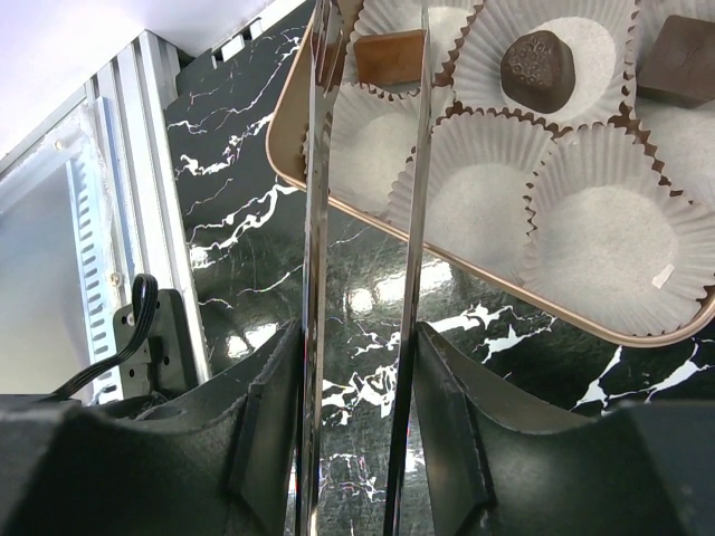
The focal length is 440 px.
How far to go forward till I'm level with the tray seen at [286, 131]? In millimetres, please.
The tray seen at [286, 131]: 107 millimetres.
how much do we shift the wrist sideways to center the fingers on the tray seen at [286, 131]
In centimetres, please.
Approximately 3.4 centimetres to the left.
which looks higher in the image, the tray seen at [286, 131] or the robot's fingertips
In the image, the tray seen at [286, 131] appears higher than the robot's fingertips.
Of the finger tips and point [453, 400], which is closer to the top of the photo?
The finger tips are nearer the top of the photo than point [453, 400].
